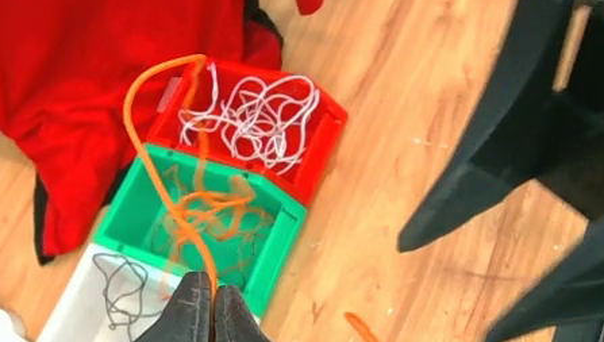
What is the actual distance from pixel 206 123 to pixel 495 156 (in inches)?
17.98

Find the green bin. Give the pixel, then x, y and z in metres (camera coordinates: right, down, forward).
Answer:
(124, 200), at (-0.184, 0.030, 0.586)

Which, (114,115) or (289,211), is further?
(114,115)

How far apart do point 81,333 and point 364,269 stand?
0.963 ft

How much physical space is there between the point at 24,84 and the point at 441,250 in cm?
49.9

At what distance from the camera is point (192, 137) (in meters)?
0.667

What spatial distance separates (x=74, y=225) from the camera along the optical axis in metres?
0.631

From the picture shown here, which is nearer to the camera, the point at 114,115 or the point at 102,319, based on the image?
the point at 102,319

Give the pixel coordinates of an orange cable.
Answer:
(207, 212)

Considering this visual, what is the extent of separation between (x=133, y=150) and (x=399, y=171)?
1.006 feet

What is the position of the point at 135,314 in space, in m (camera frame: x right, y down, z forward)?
(-0.177, 0.152, 0.594)

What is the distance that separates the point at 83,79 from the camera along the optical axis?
0.685 metres

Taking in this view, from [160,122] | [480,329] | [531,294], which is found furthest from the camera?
[160,122]

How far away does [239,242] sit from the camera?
616 millimetres

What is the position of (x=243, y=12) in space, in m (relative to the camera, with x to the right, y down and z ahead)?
(-0.065, -0.170, 0.643)

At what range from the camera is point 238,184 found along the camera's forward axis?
58.7 cm

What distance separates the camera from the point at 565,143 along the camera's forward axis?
0.268 m

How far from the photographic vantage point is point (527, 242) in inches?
23.13

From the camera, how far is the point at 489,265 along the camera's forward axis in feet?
1.907
